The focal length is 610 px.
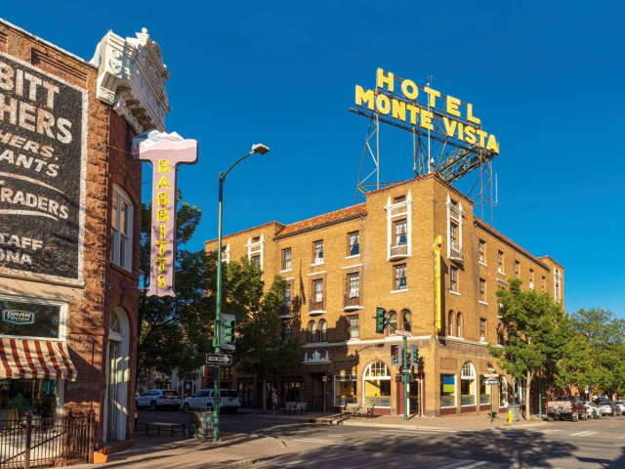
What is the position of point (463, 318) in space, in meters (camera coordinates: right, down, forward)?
(10.62, 5.88, 42.78)

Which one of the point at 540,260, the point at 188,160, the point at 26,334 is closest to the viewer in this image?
the point at 26,334

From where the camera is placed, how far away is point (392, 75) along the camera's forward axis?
150 ft

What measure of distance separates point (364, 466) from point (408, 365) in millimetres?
22037

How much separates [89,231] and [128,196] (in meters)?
3.34

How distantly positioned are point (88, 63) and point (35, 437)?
33.3ft

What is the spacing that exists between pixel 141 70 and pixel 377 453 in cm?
1397

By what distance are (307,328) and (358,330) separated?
527 cm

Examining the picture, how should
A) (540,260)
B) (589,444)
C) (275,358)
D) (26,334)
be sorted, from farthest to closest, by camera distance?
1. (540,260)
2. (275,358)
3. (589,444)
4. (26,334)

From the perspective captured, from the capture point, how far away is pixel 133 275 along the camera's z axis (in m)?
20.2

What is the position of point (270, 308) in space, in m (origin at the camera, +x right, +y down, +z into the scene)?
(-3.06, 5.31, 43.75)

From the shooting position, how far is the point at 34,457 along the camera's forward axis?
14.6 meters

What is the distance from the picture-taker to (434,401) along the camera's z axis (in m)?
37.5

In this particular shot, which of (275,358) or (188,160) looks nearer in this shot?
(188,160)

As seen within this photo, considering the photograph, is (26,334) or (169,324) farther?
(169,324)

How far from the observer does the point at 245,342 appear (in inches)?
1654

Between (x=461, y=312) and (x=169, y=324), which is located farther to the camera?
(x=461, y=312)

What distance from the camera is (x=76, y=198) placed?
54.5 ft

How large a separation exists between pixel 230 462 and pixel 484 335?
34004 millimetres

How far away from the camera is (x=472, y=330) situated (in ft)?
143

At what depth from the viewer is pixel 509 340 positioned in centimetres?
4325

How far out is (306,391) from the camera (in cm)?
4603

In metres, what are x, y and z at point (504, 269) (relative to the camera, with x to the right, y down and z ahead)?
(16.07, 2.90, 50.91)
